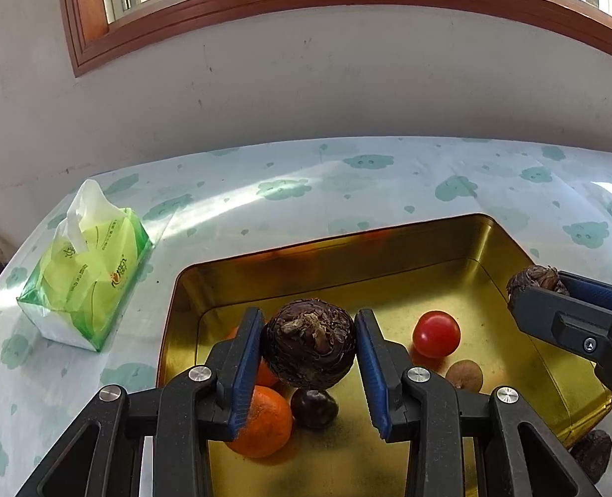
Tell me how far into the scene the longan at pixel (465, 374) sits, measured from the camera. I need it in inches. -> 5.8 in from the camera.
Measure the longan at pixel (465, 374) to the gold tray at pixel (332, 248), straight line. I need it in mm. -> Around 120 mm, point to point.
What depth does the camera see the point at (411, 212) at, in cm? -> About 30.0 cm from the camera.
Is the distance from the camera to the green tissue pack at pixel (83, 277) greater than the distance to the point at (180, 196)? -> No.
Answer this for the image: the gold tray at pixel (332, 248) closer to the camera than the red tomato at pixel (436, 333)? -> No.
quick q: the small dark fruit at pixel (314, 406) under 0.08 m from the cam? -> No.
